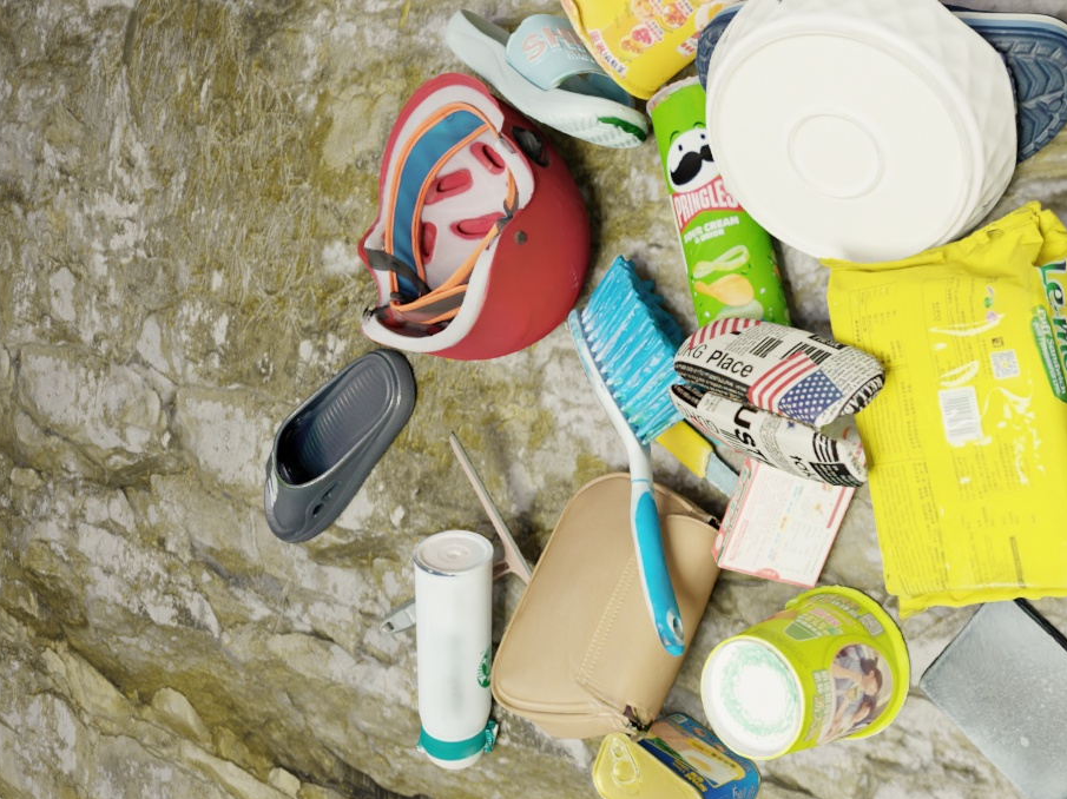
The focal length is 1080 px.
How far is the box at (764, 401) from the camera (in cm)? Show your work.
Edges: (669, 390), (866, 453)
Actual size across the line of sight ≈ 13.3 cm
Size in the image = √((866 − 669)² + (453 − 390)²) = 207 px
Depth = focal length × actual size / size in the image = 1080 × 13.3 / 207 = 69.4 cm
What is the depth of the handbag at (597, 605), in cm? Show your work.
Edges: (670, 489), (551, 735)
Actual size across the line of sight ≈ 20.8 cm
Size in the image = √((670 − 551)² + (735 − 489)²) = 273 px
Depth = focal length × actual size / size in the image = 1080 × 20.8 / 273 = 82.3 cm
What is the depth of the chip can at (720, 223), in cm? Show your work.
Edges: (685, 79), (745, 318)
Actual size across the line of sight ≈ 18.2 cm
Size in the image = √((745 − 685)² + (318 − 79)²) = 246 px
Depth = focal length × actual size / size in the image = 1080 × 18.2 / 246 = 79.9 cm
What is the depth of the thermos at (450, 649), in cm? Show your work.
Edges: (453, 530), (458, 769)
Actual size across the line of sight ≈ 21.2 cm
Size in the image = √((458 − 453)² + (769 − 530)²) = 239 px
Depth = focal length × actual size / size in the image = 1080 × 21.2 / 239 = 95.8 cm
